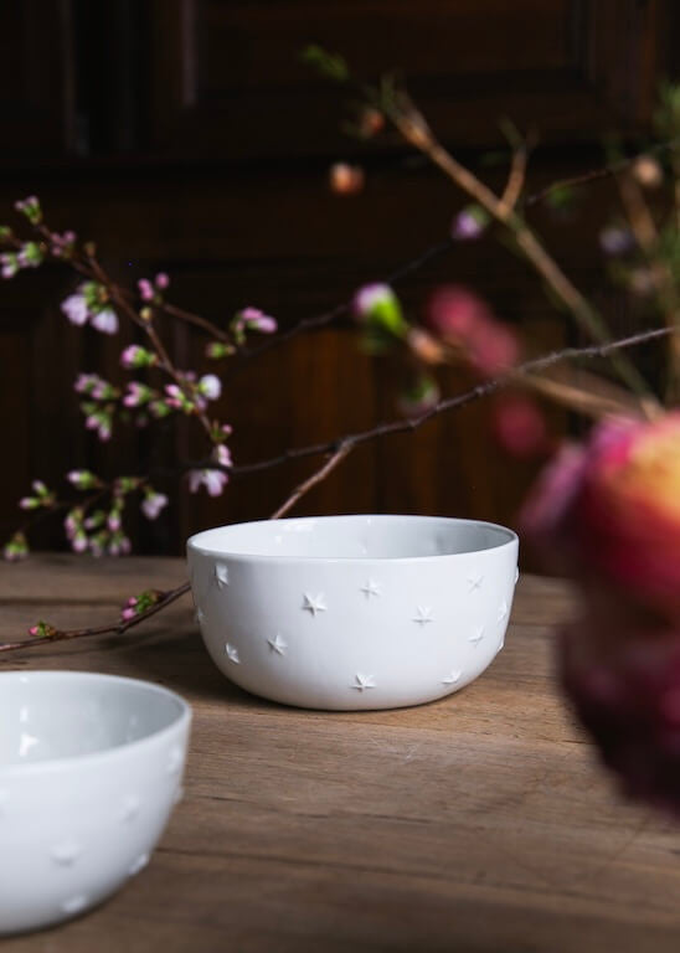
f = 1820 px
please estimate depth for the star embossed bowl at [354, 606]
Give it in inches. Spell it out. Thirty-three inches
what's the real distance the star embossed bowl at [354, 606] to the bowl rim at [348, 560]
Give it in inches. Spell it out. One inch
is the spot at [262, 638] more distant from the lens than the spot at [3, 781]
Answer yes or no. Yes
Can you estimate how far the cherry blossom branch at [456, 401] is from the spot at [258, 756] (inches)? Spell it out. Ten inches
